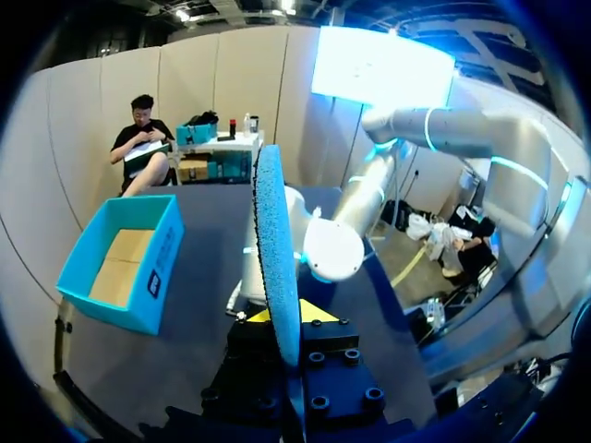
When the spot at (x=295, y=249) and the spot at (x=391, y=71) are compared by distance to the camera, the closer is the spot at (x=295, y=249).
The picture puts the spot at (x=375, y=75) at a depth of ninety-nine centimetres.
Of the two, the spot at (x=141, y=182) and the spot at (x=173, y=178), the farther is the spot at (x=173, y=178).
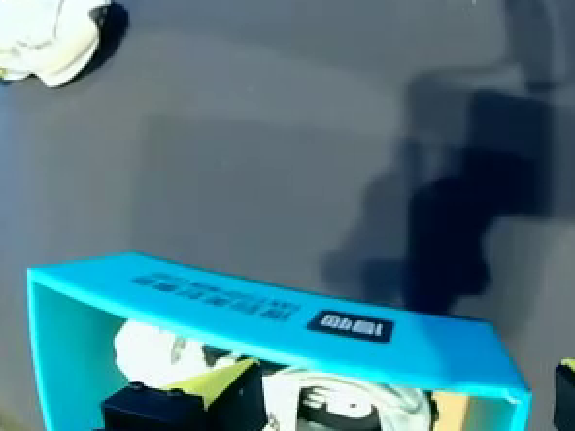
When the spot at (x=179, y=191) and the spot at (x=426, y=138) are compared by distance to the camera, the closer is the spot at (x=426, y=138).
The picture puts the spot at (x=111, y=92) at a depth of forty-four centimetres.
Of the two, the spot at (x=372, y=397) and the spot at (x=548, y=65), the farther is the spot at (x=548, y=65).
